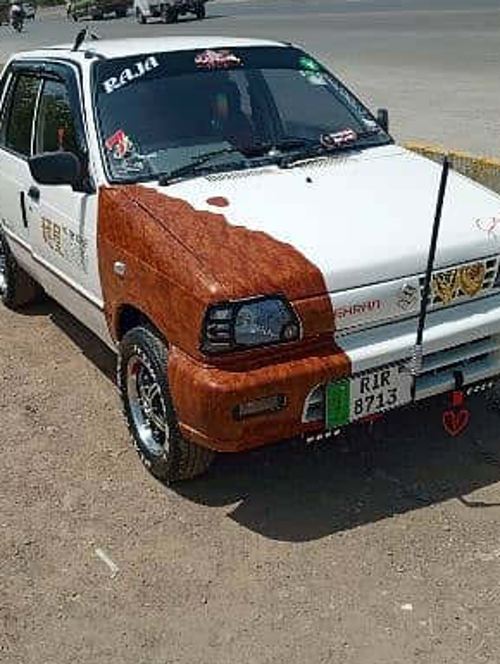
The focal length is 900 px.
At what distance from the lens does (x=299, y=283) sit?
330cm

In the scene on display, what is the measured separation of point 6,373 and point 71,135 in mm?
1612

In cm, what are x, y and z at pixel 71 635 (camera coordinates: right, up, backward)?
(-61, -104, -316)

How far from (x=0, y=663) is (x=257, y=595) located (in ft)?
2.93

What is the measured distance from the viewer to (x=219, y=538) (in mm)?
3605

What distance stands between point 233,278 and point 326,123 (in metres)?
1.73

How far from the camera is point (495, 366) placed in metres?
3.79

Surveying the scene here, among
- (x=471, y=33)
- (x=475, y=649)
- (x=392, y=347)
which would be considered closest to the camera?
(x=475, y=649)

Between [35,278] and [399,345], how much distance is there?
2.89m

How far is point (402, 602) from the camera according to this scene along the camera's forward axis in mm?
3149

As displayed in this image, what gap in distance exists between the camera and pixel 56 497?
13.2ft

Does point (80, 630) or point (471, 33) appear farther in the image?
point (471, 33)

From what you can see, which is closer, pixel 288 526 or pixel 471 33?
pixel 288 526

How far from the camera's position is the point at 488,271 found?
370cm

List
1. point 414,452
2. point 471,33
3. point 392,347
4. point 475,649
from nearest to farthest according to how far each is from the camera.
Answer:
point 475,649
point 392,347
point 414,452
point 471,33

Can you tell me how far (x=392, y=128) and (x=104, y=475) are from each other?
7.11m

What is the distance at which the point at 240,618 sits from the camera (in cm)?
316

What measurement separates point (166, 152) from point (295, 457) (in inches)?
60.7

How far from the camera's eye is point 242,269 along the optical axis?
3.31 metres

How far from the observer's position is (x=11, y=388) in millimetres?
5189

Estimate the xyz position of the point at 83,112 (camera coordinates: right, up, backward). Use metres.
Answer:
(-0.82, 1.07, -4.38)

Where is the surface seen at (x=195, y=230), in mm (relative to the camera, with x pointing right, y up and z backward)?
(-215, 402, -3548)
